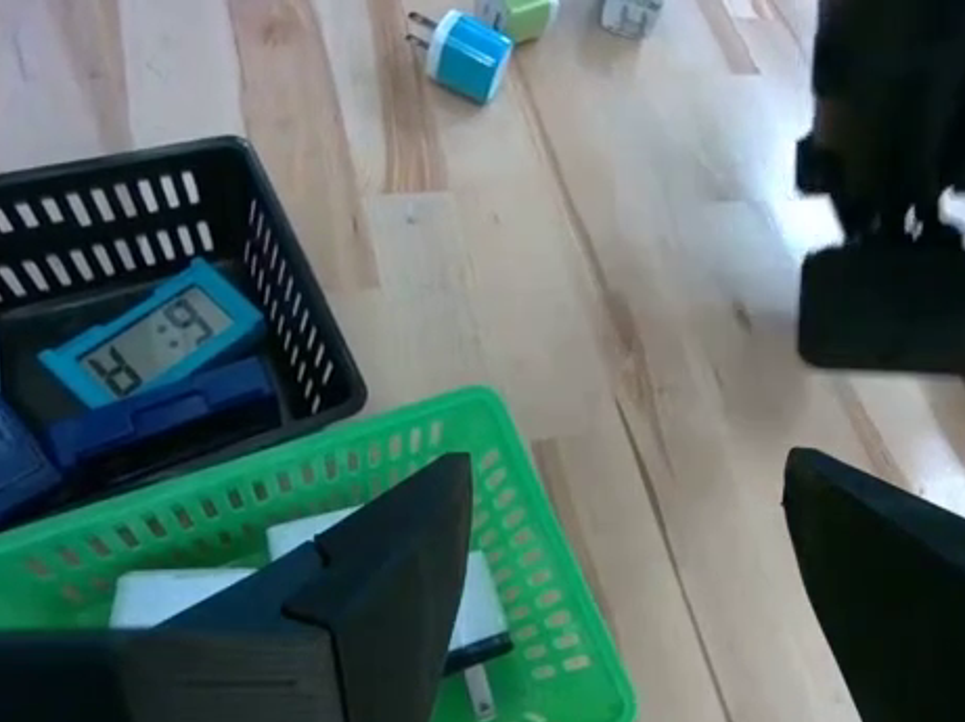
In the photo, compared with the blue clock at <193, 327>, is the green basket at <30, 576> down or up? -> down
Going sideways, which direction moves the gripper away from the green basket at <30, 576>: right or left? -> right
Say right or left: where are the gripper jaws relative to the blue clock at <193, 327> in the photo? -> right
